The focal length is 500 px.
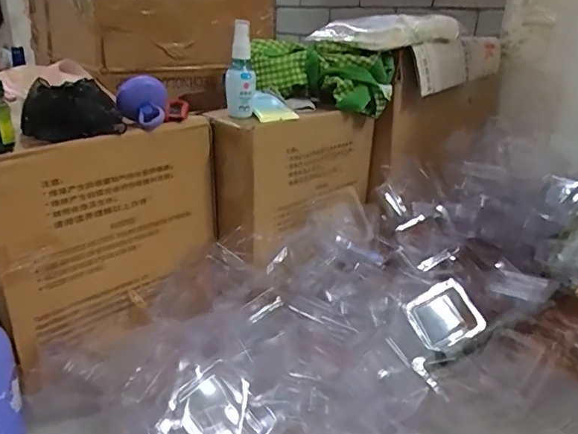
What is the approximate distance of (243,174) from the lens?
2.158 ft

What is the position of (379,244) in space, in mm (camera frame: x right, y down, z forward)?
(136, 42, 748)

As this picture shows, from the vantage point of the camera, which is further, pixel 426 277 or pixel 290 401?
pixel 426 277

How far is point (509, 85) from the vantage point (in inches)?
39.52

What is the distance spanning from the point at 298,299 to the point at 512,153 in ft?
2.006

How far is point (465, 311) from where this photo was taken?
65.7 centimetres

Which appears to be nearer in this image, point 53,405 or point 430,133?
point 53,405

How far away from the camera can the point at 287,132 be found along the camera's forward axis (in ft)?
2.212

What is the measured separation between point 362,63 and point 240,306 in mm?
398

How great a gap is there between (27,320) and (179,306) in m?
0.193

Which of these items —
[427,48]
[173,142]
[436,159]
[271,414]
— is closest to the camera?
[271,414]

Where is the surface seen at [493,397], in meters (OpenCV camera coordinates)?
(0.235, 0.206, 0.572)

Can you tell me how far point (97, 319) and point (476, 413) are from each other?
0.451 metres

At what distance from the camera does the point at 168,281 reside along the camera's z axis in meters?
0.664

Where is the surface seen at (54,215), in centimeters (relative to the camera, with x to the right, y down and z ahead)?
(-24.7, -0.2, 52.7)

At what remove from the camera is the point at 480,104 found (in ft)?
3.160

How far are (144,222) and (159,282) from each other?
8.7 centimetres

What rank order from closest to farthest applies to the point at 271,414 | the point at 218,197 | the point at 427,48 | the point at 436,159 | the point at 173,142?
the point at 271,414 < the point at 173,142 < the point at 218,197 < the point at 427,48 < the point at 436,159

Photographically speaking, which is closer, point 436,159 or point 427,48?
point 427,48

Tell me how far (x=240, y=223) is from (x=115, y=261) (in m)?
0.166

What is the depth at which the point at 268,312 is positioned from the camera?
62.3 centimetres

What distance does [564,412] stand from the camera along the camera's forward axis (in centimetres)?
55.7

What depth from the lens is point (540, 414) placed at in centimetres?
55.3
